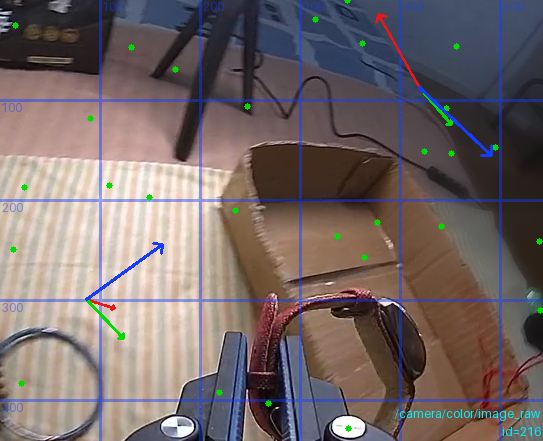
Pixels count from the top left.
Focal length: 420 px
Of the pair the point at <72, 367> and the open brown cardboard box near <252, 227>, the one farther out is the open brown cardboard box near <252, 227>.
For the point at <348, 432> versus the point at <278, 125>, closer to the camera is the point at <348, 432>.
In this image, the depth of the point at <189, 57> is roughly 491 mm.
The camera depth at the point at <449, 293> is 339 mm.
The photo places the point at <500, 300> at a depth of 423 mm.
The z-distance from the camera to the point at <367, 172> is 389 mm.
